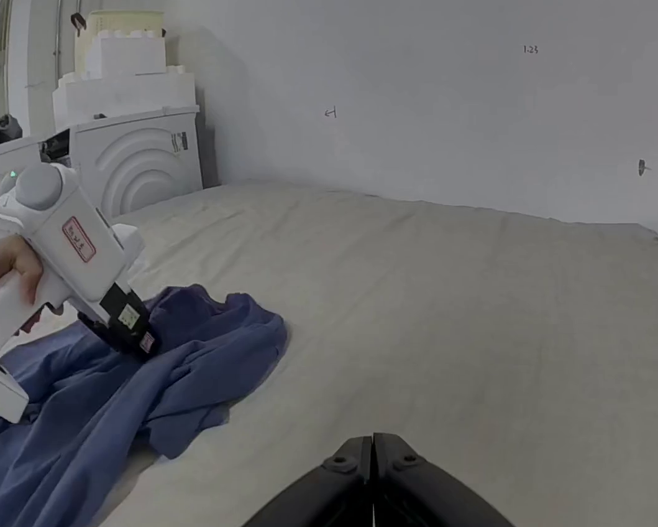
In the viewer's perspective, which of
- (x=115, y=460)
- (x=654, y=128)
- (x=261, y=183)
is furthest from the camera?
(x=261, y=183)

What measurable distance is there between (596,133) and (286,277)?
2.862ft

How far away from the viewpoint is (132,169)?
1155 millimetres

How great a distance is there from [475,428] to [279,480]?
0.16 meters

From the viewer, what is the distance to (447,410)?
265mm

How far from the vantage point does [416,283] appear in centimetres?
47.7

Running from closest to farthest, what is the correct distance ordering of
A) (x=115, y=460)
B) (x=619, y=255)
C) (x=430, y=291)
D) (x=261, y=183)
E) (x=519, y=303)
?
1. (x=115, y=460)
2. (x=519, y=303)
3. (x=430, y=291)
4. (x=619, y=255)
5. (x=261, y=183)

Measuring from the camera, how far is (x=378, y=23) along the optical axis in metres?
0.95

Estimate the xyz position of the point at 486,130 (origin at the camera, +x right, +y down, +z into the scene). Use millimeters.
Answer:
(435, -386, 895)

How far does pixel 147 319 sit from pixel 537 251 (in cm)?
61.6

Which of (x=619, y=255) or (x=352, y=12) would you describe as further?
(x=352, y=12)

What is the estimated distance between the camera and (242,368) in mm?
307

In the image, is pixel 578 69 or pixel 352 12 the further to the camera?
pixel 352 12

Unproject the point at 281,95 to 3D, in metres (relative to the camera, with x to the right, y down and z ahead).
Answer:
(-0.191, -0.628, 1.238)

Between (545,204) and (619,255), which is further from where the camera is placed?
(545,204)

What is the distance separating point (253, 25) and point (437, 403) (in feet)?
4.79

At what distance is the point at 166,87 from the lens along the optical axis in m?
1.25

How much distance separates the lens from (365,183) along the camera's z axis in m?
1.18

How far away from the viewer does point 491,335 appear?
0.35 metres

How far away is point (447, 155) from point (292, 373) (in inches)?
34.45

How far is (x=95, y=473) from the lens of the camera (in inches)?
7.74

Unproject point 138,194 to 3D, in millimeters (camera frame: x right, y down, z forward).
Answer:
(-711, -259, 1195)

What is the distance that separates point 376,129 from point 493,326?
2.883 ft
